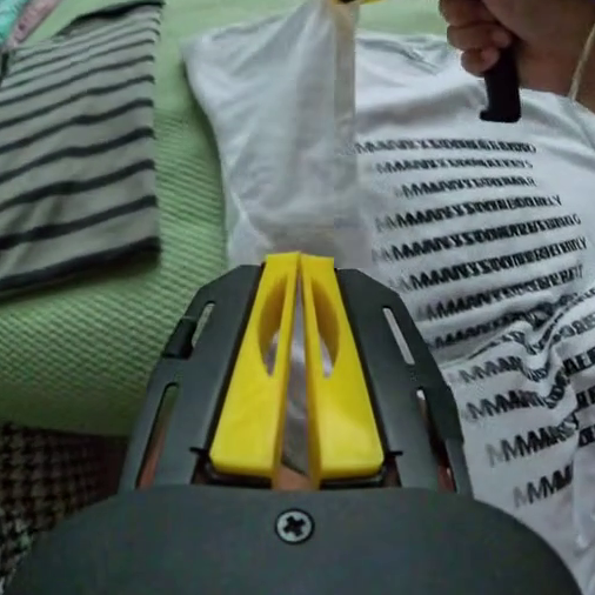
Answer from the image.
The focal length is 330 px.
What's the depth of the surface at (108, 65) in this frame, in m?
0.281 m
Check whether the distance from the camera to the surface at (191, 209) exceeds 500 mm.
No
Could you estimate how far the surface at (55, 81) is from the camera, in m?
0.273 m
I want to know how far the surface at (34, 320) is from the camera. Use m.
0.227 m
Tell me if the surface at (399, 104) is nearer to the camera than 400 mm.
Yes
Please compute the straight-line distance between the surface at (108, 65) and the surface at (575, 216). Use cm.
55.6 cm
